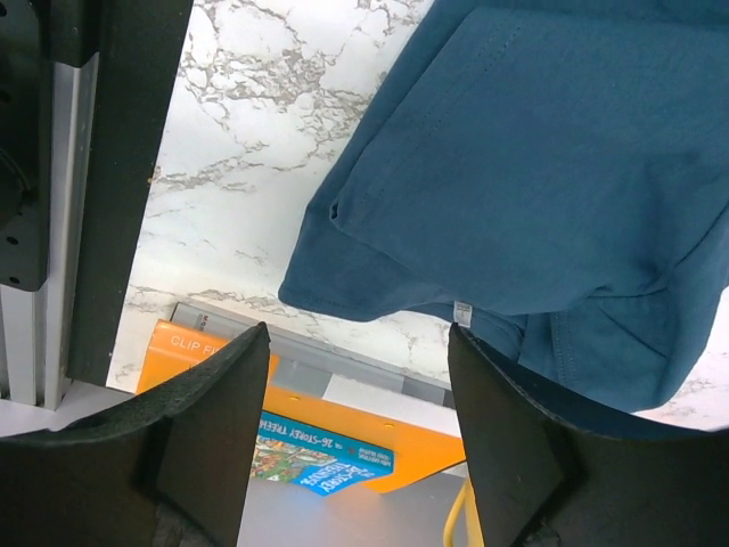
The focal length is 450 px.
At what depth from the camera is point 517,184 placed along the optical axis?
22.7cm

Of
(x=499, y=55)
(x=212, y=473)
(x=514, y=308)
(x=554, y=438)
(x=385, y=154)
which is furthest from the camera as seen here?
(x=514, y=308)

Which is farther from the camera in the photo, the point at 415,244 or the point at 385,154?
the point at 415,244

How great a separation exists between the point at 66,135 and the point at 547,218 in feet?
0.833

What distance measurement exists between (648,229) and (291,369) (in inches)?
9.63

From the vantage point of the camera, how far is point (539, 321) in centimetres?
30.3

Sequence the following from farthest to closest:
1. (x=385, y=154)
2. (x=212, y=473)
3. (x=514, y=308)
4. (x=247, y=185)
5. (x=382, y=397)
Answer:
(x=382, y=397)
(x=514, y=308)
(x=247, y=185)
(x=385, y=154)
(x=212, y=473)

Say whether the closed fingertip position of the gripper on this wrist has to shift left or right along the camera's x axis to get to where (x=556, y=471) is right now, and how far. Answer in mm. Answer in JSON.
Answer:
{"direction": "right", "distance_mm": 31}

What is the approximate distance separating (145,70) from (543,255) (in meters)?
0.229

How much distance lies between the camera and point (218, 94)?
207 millimetres

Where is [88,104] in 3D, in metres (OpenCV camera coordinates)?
(-0.137, -0.085, 0.219)

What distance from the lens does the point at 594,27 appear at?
17.4cm

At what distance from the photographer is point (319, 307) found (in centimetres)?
26.1

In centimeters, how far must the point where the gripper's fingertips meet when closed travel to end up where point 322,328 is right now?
18.9

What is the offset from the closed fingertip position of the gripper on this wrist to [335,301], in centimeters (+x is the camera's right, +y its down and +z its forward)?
(-1.4, -0.5, 11.1)

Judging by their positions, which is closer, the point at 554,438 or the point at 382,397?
the point at 554,438

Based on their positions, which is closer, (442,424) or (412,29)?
(412,29)

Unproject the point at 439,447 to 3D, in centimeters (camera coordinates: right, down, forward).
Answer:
(7.4, 16.6, 42.6)

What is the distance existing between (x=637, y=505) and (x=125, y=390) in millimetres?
450

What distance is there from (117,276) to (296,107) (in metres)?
0.189

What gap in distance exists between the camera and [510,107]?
200 mm

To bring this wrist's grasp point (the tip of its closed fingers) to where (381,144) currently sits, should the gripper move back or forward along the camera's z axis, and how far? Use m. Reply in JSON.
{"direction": "forward", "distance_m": 0.066}

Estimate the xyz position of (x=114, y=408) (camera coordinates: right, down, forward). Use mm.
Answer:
(-47, 25, 83)

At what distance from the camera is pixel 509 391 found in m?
0.090

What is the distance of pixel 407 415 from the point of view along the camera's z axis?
362 millimetres

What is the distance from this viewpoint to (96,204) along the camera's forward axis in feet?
0.884

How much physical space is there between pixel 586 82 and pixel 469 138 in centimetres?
5.3
